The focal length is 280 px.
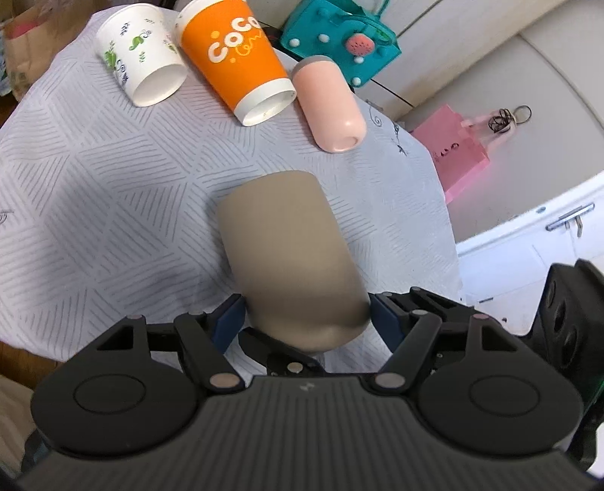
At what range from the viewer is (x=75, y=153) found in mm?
150

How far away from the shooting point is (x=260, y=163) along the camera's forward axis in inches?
9.82

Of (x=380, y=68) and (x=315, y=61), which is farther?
(x=380, y=68)

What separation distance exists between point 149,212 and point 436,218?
16.22 inches

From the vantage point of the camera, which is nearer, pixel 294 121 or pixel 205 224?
pixel 205 224

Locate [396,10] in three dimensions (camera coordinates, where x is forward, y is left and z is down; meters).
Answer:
(0.661, -0.300, -0.729)

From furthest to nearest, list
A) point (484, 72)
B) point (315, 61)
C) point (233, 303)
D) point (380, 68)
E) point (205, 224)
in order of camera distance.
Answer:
point (484, 72), point (380, 68), point (315, 61), point (205, 224), point (233, 303)

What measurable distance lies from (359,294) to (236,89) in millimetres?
191

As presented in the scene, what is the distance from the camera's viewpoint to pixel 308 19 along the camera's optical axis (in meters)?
0.555

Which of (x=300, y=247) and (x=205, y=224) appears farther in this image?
(x=205, y=224)

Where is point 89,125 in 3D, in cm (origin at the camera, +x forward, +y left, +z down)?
(16.2, 16.9, -8.6)

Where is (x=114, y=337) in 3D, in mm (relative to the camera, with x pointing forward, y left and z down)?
(76, 65, 35)

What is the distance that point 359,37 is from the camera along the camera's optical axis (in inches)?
22.63

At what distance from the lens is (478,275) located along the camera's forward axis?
1.142 m

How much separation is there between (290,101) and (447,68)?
102.0 centimetres

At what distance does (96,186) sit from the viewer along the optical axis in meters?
0.156

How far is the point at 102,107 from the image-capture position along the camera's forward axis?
17.2 cm

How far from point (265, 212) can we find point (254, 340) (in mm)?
68

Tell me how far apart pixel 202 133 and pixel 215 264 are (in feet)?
0.381

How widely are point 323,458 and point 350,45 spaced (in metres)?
0.779

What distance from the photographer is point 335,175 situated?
0.304 m

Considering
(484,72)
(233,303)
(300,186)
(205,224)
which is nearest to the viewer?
(233,303)

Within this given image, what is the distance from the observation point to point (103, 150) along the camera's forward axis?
16.6 cm
